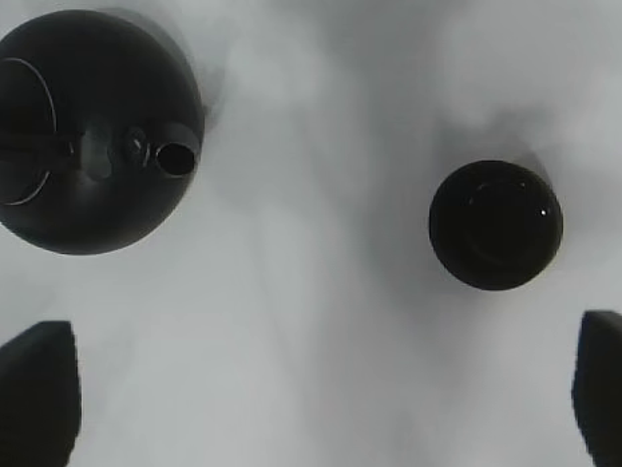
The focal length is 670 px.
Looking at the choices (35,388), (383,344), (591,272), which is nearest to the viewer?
(35,388)

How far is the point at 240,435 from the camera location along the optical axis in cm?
37.1

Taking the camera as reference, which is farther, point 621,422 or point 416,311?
point 416,311

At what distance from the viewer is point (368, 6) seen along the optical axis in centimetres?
31.7

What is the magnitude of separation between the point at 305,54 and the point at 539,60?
0.381ft

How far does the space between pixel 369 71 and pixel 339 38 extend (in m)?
0.025

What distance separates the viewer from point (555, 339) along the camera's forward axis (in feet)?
0.929

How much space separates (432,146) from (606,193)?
0.076 metres

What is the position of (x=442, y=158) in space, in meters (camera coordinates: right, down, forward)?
(0.060, -0.034, 0.303)

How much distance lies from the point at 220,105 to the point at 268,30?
0.162ft

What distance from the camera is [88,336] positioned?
0.428m

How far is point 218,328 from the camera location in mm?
375

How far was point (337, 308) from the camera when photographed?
1.101 feet

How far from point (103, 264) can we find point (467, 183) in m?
0.241

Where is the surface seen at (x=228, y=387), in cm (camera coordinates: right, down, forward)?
(-4.5, 8.3, 37.4)

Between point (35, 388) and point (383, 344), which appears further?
point (383, 344)

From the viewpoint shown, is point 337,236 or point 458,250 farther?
point 337,236

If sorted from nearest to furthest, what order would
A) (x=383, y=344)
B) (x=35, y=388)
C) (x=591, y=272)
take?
1. (x=35, y=388)
2. (x=591, y=272)
3. (x=383, y=344)

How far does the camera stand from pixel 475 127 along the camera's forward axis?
0.295 metres

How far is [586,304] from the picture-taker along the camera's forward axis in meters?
0.276

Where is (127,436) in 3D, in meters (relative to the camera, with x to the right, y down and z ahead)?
(-0.110, 0.121, 0.415)

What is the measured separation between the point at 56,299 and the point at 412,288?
0.249m

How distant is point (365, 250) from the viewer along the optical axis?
1.070 ft
